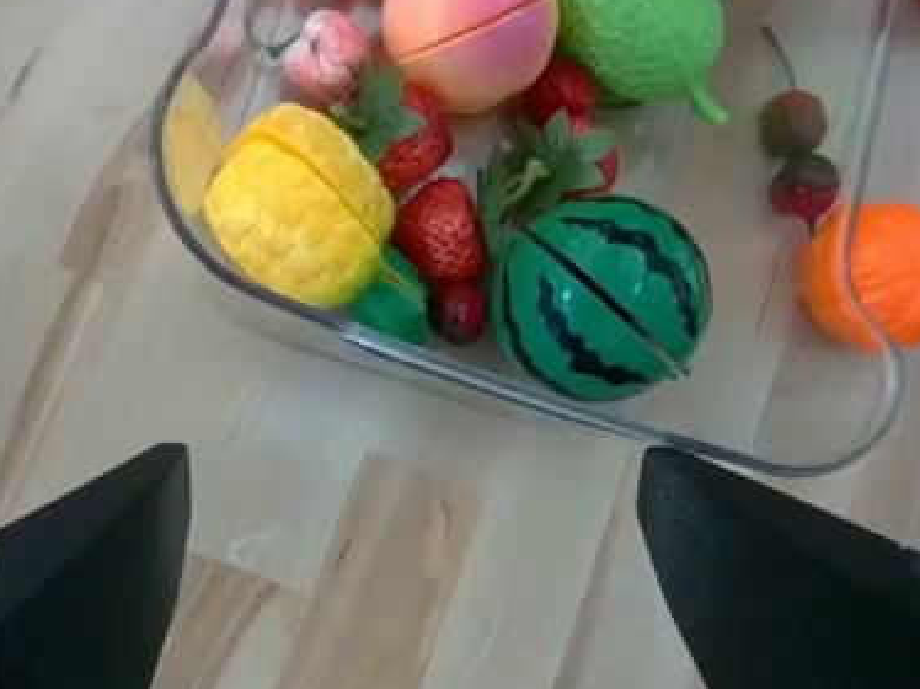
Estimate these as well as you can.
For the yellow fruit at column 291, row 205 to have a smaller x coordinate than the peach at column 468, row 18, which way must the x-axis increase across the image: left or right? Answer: right
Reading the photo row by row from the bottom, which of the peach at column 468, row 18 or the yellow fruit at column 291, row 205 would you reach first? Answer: the yellow fruit
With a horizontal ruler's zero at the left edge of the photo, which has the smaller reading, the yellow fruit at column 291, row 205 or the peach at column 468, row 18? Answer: the yellow fruit
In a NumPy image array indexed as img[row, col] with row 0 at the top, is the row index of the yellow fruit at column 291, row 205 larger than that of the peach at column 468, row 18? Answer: yes
